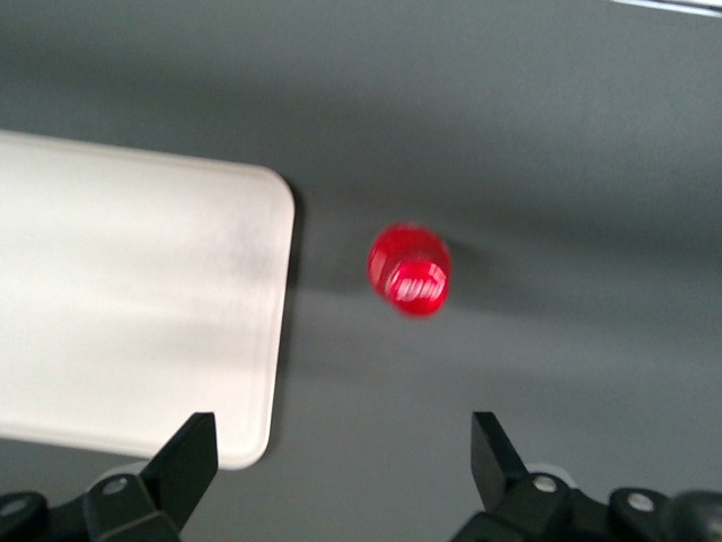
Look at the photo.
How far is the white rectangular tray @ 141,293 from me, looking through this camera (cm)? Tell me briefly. From the lens, the white rectangular tray @ 141,293 is about 38.3 cm away.
